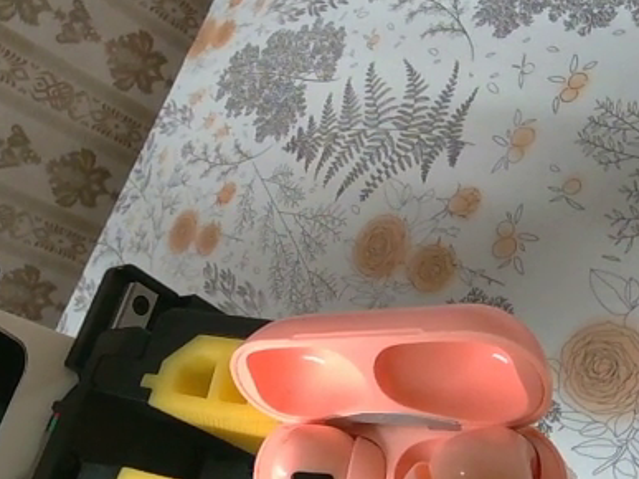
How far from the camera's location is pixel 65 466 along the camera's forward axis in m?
0.153

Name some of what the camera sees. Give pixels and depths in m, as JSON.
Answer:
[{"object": "case", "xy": [400, 375], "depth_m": 0.113}]

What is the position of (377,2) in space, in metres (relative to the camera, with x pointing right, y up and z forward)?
(0.041, 0.169, 0.472)

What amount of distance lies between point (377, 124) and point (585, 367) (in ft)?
0.683

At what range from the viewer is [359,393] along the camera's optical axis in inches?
4.60

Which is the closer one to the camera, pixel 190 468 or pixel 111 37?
pixel 190 468

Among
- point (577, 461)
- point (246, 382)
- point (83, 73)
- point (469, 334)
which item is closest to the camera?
point (469, 334)

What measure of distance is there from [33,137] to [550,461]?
0.657 metres

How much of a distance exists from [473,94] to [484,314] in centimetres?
29.7

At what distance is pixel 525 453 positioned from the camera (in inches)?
4.13

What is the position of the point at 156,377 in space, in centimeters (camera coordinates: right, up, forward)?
(-4.0, -3.3, 15.3)

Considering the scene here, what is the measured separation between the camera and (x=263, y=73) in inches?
21.35

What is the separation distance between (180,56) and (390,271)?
46.6 cm

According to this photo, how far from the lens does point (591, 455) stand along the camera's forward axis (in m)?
0.265

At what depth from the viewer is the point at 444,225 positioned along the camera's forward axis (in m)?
0.358

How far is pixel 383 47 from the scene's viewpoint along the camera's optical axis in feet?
1.474

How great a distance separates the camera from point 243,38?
588mm

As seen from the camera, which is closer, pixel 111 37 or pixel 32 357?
pixel 32 357
